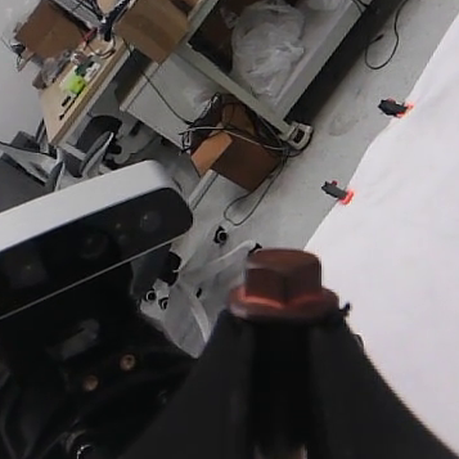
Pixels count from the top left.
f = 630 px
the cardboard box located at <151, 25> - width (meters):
0.19
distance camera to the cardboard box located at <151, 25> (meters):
2.01
